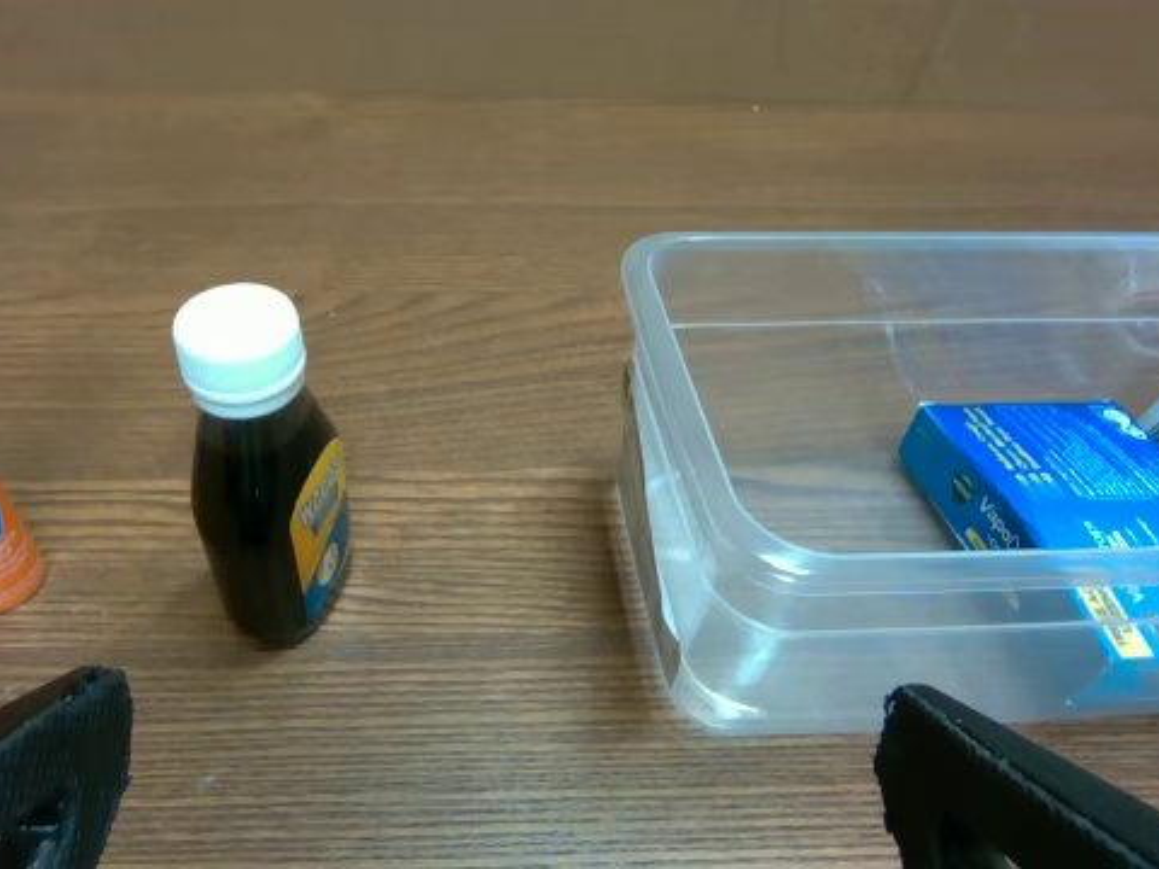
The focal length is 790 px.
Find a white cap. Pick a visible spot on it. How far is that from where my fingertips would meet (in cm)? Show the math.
Where the fingertips would meet: pixel (493, 714), depth ≈ 9.5 cm
White cap: pixel (240, 346), depth ≈ 18.0 cm
Ahead = object depth − fingertip depth = 18.0 − 9.5 = 8.5 cm
Right of the fingertips ≈ -5.9 cm
Down from the fingertips ≈ -5.4 cm
Straight-line distance = √(ahead² + right² + down²) = √(8.5² + (-5.9)² + (-5.4)²) = 11.7 cm
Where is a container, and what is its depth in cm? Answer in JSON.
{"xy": [819, 599], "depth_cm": 17.8}
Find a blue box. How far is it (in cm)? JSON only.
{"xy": [1039, 474], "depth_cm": 26.9}
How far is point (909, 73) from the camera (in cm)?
57.8
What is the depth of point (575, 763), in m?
0.227
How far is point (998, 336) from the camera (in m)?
0.279
